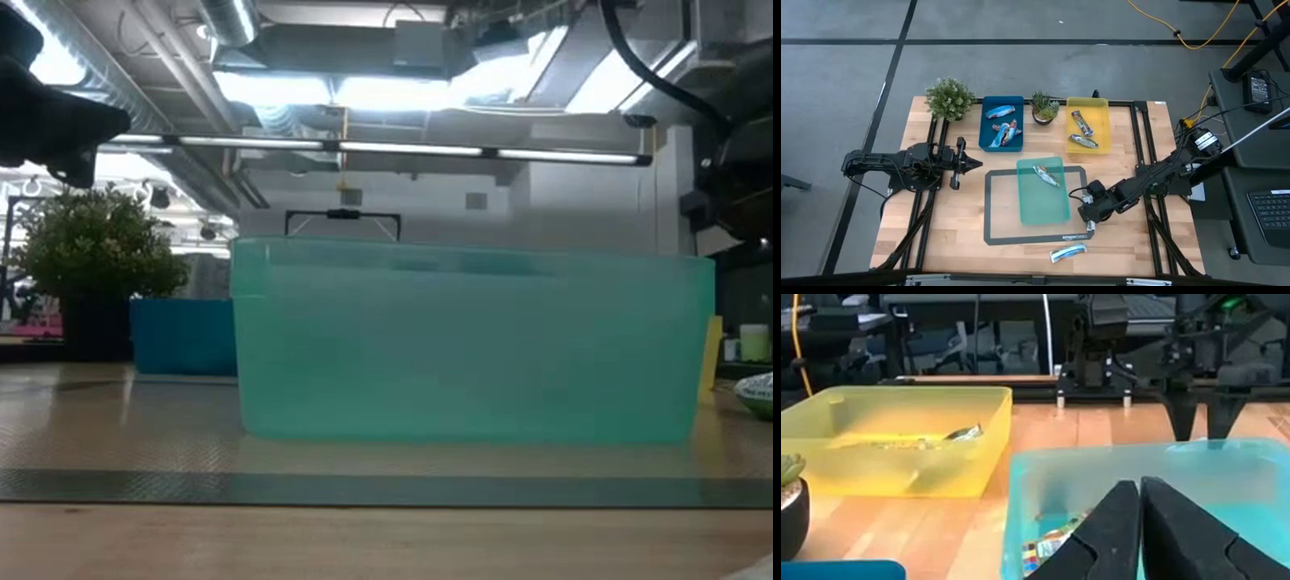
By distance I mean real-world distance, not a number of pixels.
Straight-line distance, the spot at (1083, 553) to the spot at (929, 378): 85 centimetres.
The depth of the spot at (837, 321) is 191 centimetres.
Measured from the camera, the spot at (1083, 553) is 7 centimetres away.
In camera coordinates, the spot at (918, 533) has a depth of 44 centimetres.
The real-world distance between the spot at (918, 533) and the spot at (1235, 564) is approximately 41 centimetres.
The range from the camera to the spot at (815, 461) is 49 centimetres.
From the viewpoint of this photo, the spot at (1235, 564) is 6 centimetres away.
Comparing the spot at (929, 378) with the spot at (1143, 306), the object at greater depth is the spot at (1143, 306).
